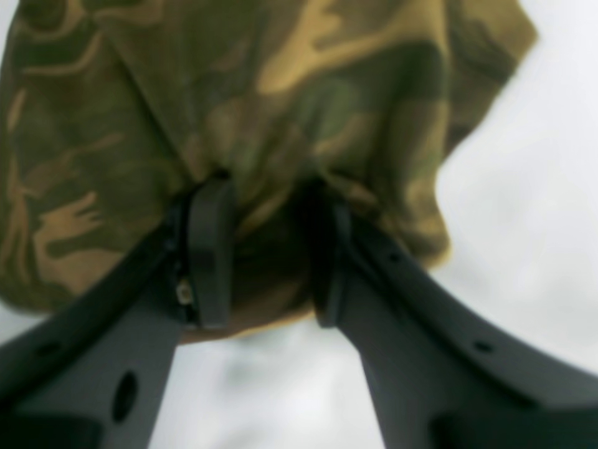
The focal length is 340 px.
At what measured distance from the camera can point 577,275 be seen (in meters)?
0.124

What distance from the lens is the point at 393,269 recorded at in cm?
7.6

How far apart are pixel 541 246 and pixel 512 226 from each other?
0.43 inches

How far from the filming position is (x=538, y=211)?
12.6 cm

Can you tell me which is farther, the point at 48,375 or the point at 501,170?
the point at 501,170

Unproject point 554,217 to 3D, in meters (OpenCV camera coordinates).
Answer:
(0.087, -0.002, 0.125)

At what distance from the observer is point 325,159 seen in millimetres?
107

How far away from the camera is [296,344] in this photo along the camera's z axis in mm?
139

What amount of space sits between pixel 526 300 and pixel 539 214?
0.031 m

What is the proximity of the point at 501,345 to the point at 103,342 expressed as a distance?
6.7cm

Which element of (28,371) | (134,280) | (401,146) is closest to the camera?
(28,371)

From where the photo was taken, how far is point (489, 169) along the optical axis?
129 millimetres

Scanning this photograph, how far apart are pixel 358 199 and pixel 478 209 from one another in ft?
0.163

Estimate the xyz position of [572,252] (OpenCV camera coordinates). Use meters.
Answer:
(0.092, 0.010, 0.124)

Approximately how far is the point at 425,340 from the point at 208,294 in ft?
0.174

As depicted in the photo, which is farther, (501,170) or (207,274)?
(501,170)

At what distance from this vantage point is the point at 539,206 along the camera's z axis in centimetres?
12.6

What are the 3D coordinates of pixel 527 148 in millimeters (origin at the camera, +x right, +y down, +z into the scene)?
(80, -27, 126)

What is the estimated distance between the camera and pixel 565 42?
12.3 cm

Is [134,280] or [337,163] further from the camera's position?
[337,163]

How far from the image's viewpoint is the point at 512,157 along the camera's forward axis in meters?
0.128

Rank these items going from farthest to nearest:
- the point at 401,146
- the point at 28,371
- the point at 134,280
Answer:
the point at 401,146 → the point at 134,280 → the point at 28,371
